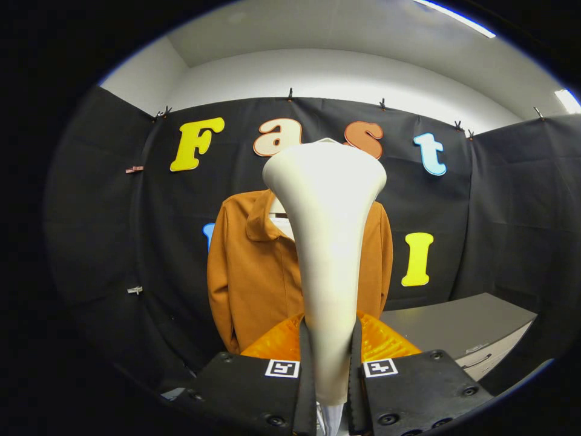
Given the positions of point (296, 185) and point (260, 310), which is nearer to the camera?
point (296, 185)

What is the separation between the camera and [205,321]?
0.790 m

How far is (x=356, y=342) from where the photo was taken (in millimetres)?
82

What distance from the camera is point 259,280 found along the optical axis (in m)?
0.420

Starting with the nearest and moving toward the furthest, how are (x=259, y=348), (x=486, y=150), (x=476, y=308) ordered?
1. (x=259, y=348)
2. (x=476, y=308)
3. (x=486, y=150)

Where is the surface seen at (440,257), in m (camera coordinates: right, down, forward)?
(0.774, 0.238, 0.797)

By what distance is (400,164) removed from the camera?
808 millimetres

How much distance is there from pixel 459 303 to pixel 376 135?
2.991 feet

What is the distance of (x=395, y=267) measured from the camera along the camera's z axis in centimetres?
81.3

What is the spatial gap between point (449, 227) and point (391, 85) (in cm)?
108.1

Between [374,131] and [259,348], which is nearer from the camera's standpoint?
[259,348]

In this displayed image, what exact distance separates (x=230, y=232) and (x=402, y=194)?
30.69 inches

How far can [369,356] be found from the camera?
67mm

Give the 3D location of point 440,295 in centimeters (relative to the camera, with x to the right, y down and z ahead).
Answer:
(81.7, 50.9, 79.4)

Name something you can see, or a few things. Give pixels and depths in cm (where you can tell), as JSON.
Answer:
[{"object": "black cloth wall", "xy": [515, 199]}, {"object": "rust-orange collared jacket", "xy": [250, 267], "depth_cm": 42.4}, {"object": "small square black-and-white marker", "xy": [283, 367], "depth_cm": 6.1}, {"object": "cream-white plastic garment steamer", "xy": [325, 241], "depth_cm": 10.4}]

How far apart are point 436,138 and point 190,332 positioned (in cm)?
181.3

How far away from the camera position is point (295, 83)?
34.95 inches

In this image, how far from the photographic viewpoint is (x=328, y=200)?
106mm
